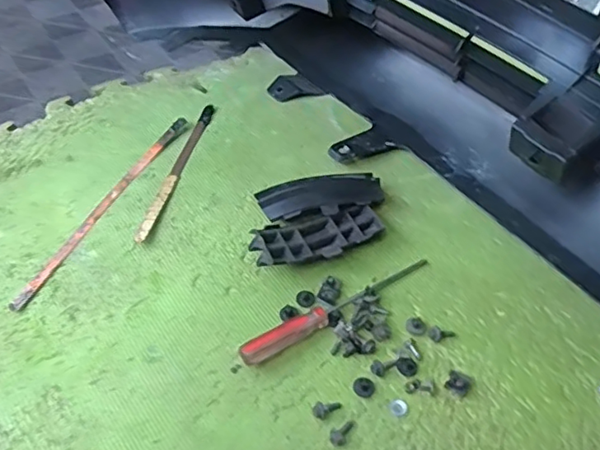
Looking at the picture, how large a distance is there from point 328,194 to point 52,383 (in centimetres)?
35.2

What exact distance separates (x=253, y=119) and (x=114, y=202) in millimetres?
214

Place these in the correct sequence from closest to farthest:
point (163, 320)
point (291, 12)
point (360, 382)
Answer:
point (360, 382)
point (163, 320)
point (291, 12)

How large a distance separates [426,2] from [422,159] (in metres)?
0.19

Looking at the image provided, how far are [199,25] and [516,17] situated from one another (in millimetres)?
567

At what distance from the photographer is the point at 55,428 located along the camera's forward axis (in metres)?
0.56

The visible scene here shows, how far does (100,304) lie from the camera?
2.056 feet

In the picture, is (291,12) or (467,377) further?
(291,12)

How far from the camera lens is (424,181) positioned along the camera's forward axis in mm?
738

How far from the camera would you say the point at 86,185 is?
70.3 centimetres

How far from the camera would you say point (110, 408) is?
1.858ft

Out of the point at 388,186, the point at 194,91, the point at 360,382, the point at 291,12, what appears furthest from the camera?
the point at 291,12

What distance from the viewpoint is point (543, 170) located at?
0.61 meters

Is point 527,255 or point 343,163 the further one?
point 343,163

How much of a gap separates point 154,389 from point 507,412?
13.25 inches

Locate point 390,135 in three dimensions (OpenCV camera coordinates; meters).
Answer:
(0.119, -0.118, 0.762)

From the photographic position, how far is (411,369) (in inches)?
22.01

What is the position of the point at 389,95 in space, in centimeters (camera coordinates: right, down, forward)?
(12.9, -18.7, 83.2)

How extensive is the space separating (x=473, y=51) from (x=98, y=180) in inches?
18.45

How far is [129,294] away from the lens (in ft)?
2.06

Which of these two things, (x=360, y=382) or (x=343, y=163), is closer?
(x=360, y=382)

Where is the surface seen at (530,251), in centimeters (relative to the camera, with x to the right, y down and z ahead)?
(26.1, 3.0, 65.2)

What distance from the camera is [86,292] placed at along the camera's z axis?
0.64 m
